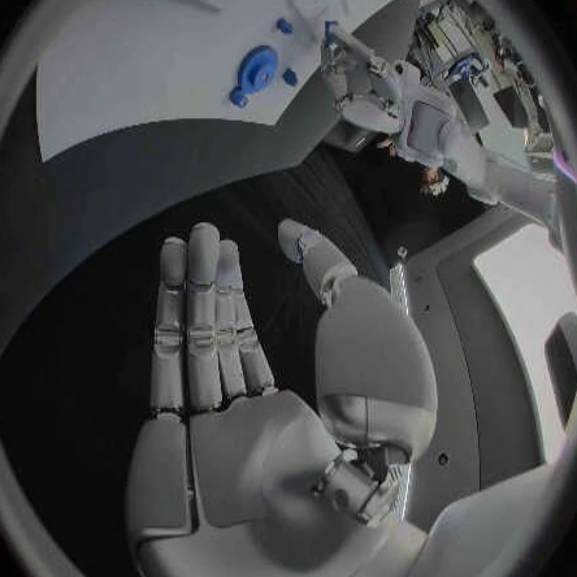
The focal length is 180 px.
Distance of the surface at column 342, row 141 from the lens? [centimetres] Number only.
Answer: 122.4
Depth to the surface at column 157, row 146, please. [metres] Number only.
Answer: 0.152
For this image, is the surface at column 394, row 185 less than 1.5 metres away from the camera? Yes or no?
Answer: no
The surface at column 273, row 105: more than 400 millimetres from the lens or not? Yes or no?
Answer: no
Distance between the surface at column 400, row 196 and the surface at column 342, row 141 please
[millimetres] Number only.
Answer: 1823
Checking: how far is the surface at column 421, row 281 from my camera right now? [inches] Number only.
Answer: 92.3
